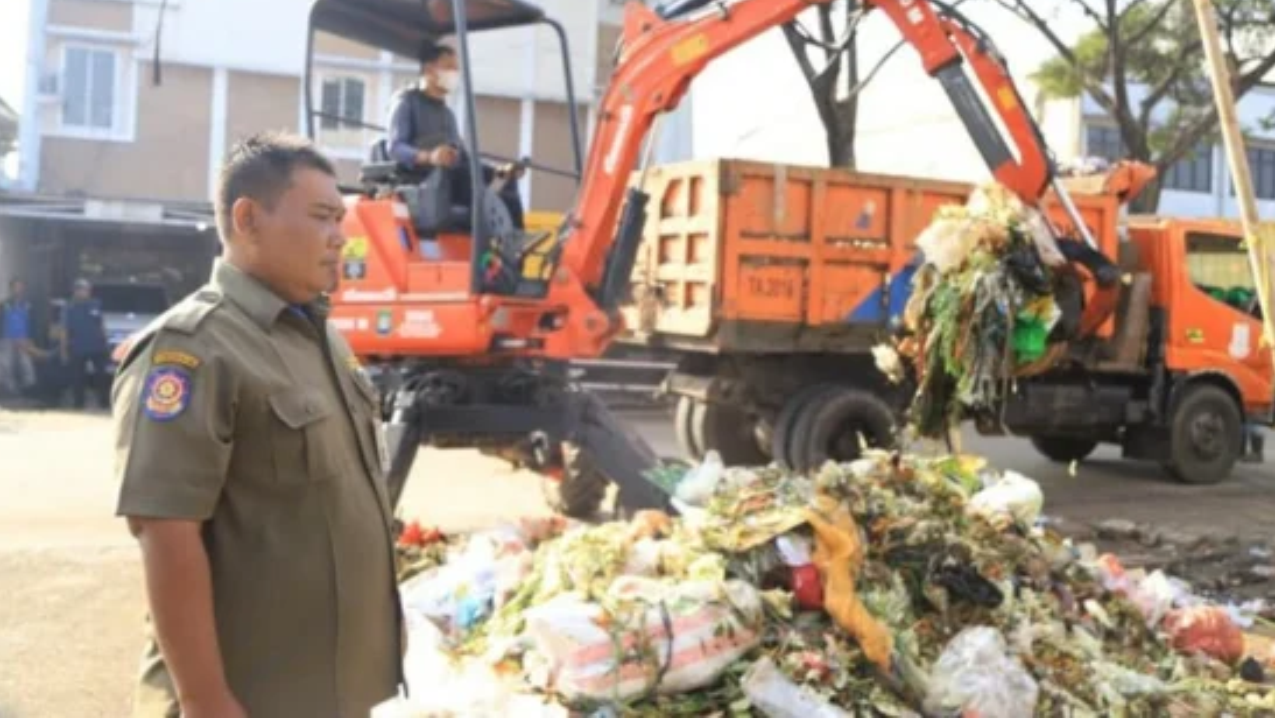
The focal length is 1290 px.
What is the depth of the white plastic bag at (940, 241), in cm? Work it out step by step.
Opposite edges: (916, 245), (972, 245)
True span ~ 26.8 cm
Span in the image = 972 - 916 = 56 px
Distance = focal length * true span / span in the image = 1290 * 26.8 / 56 = 617.4 cm
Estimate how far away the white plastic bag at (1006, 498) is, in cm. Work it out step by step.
Opposite edges: (971, 497), (1042, 512)
True span ~ 32.3 cm
Span in the image = sqrt((1042 - 971)**2 + (512 - 497)**2) = 73 px
Distance = focal length * true span / span in the image = 1290 * 32.3 / 73 = 570.8 cm
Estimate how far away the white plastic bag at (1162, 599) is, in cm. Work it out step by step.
Opposite edges: (1140, 609), (1187, 584)
True span ~ 23.3 cm
Span in the image = sqrt((1187 - 1140)**2 + (609 - 584)**2) = 53 px
Distance = focal length * true span / span in the image = 1290 * 23.3 / 53 = 567.1 cm
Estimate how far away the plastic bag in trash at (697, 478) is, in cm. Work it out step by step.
Opposite edges: (719, 455), (678, 510)
True span ~ 32.6 cm
Span in the image = sqrt((719 - 678)**2 + (510 - 455)**2) = 69 px
Distance = focal length * true span / span in the image = 1290 * 32.6 / 69 = 609.5 cm
